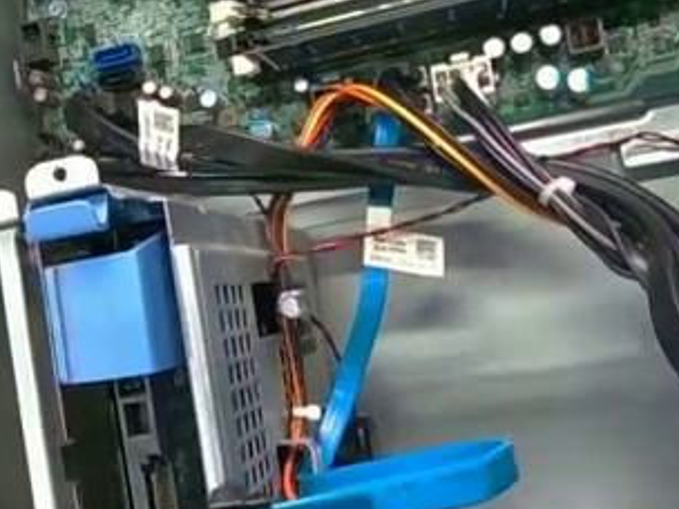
- To centre the blue plastic latch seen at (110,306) by trimming the frame, which side should I trim, right or left? Return JSON.
- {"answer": "right"}
- Would the centre of the photo get closer to the blue plastic latch if the blue plastic latch were nudged slightly leftward? Return JSON.
- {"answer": "no"}
